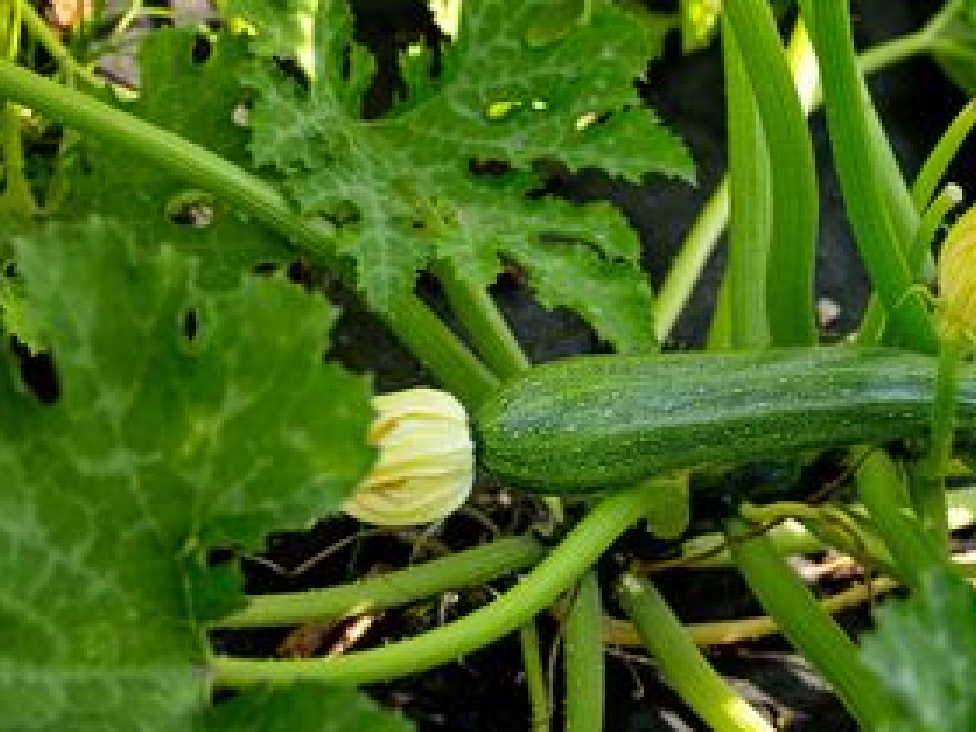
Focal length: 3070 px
How far away from the viewer does the hollow plant stalk at [467, 625] sit? Report lengths in centimeters.

100.0 cm

how about the green zucchini, is it farther than 200 cm from the camera
Yes or no?

no

Which one is closer to the lens, the surface at [362, 148] or the surface at [29, 425], in this image?

the surface at [29, 425]

Give me the depth of the large green leaf at [467, 131]. Report lengths in centimeters.

111.8 cm

distance camera the surface at [883, 397]
Report lengths in centimeters.

108.8 cm

